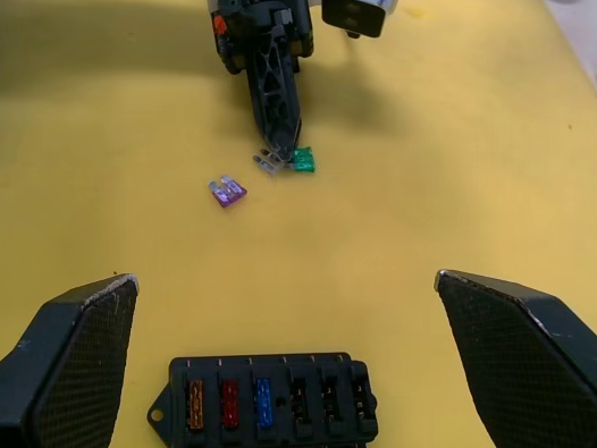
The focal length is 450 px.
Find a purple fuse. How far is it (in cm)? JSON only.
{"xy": [227, 189], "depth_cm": 27.5}
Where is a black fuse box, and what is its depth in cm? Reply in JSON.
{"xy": [271, 415], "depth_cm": 19.3}
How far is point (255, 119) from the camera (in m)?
0.30
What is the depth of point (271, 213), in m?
0.28
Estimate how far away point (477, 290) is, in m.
0.09
